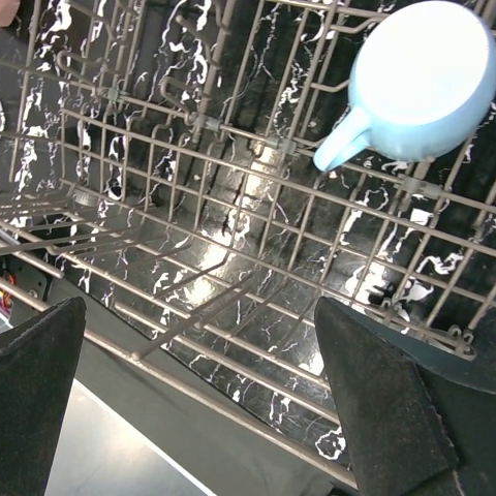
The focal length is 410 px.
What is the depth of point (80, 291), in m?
0.520
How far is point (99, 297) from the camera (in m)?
0.506
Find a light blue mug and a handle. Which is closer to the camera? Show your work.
Light blue mug: pixel (423, 83), depth: about 19.6 cm
Handle: pixel (347, 140), depth: about 23.6 cm
Compare the depths: 19.6 < 23.6
Closer to the camera: light blue mug
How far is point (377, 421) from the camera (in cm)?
9.7
